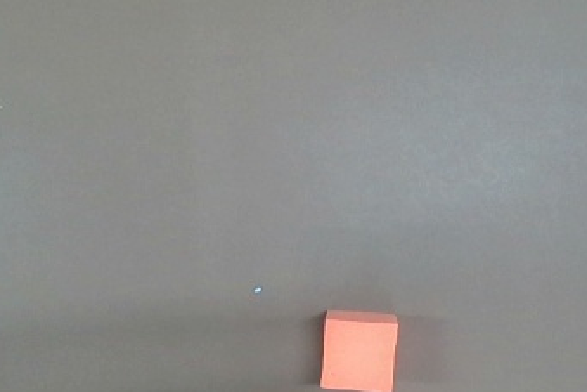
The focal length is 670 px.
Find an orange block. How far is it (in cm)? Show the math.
Location: (357, 363)
Edges: (356, 389), (362, 313)
Size in the image = √((362 − 356)² + (389 − 313)²) = 76 px
Actual size ≈ 6.5 cm
Distance from the camera = focal length × actual size ÷ size in the image = 670 × 6.5 ÷ 76 = 57.3 cm
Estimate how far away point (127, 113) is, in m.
0.61
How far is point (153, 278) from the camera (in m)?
0.63
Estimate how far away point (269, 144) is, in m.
0.61
